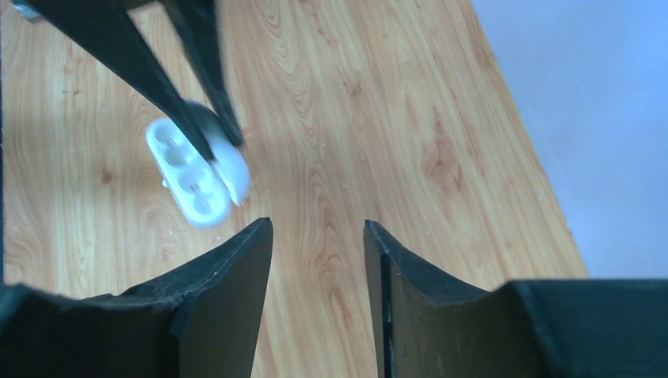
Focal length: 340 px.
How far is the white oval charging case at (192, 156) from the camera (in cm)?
18.4
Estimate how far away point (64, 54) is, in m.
0.464
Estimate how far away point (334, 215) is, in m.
0.442
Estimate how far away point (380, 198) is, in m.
0.455
